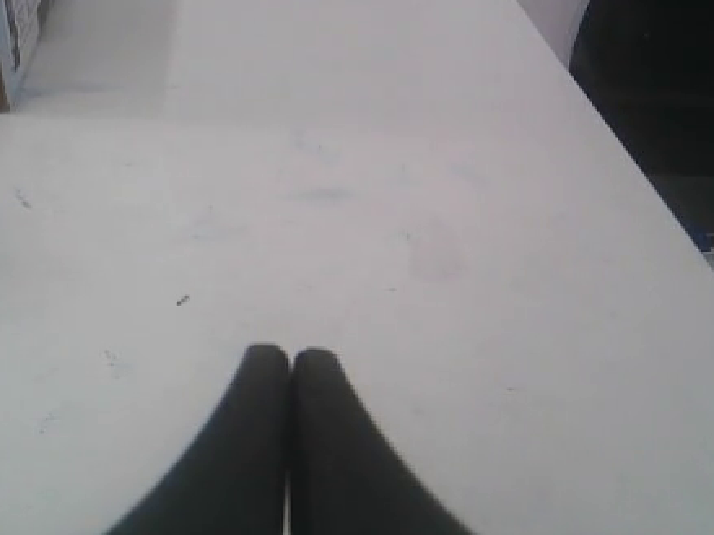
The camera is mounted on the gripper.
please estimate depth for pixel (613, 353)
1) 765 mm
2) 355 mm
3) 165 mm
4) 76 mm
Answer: 2) 355 mm
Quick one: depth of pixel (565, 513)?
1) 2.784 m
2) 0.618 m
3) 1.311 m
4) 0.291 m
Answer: 4) 0.291 m
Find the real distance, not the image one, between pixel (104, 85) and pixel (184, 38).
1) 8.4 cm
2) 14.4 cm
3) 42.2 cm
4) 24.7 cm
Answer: 1) 8.4 cm
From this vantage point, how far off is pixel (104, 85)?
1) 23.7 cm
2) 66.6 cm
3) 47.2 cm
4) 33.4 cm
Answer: 3) 47.2 cm
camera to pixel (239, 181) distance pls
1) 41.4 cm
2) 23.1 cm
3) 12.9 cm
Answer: 1) 41.4 cm
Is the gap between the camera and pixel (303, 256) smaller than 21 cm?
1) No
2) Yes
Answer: 1) No
